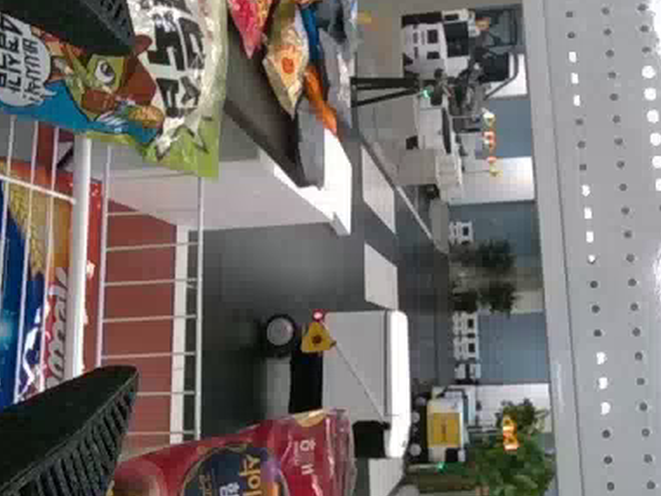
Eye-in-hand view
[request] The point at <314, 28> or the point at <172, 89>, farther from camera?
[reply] point at <314, 28>
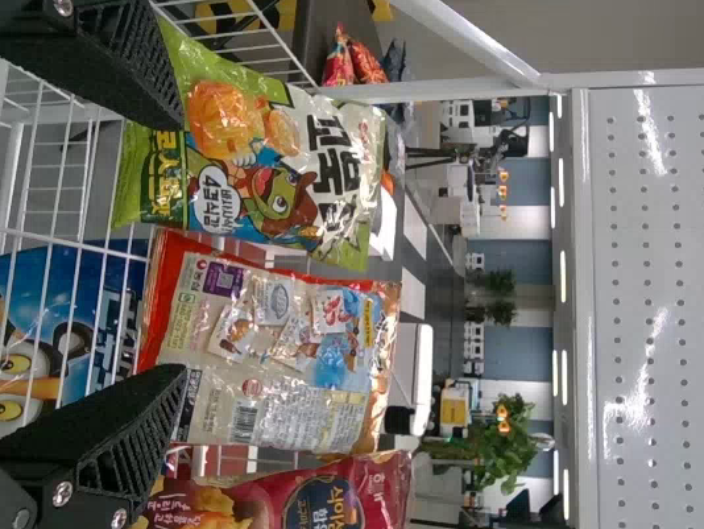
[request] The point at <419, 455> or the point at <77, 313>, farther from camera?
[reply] point at <419, 455>
